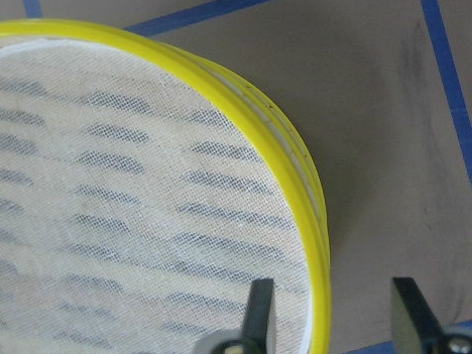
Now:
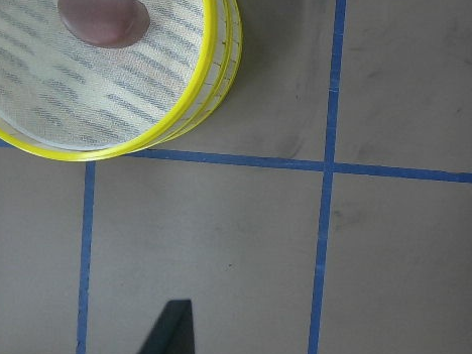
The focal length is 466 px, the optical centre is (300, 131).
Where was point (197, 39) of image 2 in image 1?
[277, 237]
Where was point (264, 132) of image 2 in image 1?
hidden
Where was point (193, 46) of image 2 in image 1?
[273, 251]
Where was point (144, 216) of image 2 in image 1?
out of view
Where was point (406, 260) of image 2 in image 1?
out of view
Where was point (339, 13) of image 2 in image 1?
[449, 80]
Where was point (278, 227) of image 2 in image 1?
out of view
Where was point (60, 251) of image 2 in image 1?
out of view
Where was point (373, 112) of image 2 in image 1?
out of view
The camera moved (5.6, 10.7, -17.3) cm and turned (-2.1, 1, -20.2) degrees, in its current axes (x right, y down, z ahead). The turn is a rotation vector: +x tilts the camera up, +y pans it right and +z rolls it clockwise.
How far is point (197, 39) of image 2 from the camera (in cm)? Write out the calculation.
Same point in image 1: (277, 237)
Lens distortion: small
With the camera's turn undone = (277, 237) rotated by (2.1, -1, 20.2) degrees = (237, 204)
Disparity in y = 204 - 39 = 165 px
Pixels from centre = 204 - 131 = 73 px
Depth = (focal length × move down - pixels from centre × move ahead) / disparity = (466 × 10.7 - 73 × (-17.3)) / 165 = (4986.2 - (-1262.9)) / 165 = 6249.1 / 165 = 37.9 cm
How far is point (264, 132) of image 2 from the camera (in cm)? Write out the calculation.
Same point in image 1: hidden, so can't triangulate
Depth ≈ 47.1 cm
